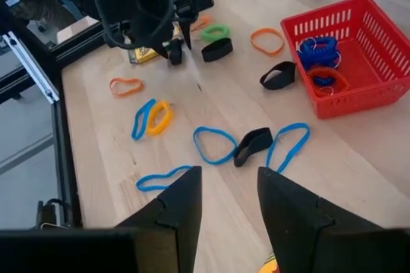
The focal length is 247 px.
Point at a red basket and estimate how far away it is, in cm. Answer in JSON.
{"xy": [393, 72], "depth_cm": 28.3}
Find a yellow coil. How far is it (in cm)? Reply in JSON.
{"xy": [160, 118], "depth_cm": 38.2}
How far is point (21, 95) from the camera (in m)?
2.215
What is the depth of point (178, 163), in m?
0.328
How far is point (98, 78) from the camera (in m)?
0.494
